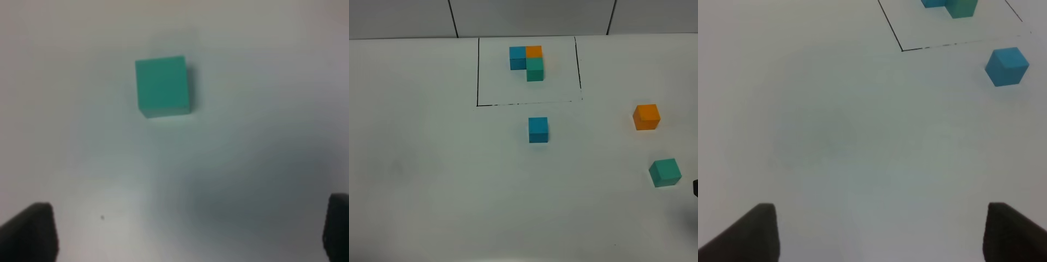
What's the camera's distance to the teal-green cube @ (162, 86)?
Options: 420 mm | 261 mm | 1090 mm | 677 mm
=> 261 mm
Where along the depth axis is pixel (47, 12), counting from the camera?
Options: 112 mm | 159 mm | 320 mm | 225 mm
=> 320 mm
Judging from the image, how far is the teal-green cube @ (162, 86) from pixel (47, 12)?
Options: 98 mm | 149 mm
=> 149 mm
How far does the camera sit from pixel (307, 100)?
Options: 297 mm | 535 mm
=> 297 mm
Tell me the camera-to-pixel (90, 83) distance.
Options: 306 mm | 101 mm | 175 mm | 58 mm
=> 306 mm
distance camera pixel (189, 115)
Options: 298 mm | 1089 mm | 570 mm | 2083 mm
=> 298 mm
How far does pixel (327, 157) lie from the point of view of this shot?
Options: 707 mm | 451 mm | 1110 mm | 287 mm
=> 287 mm
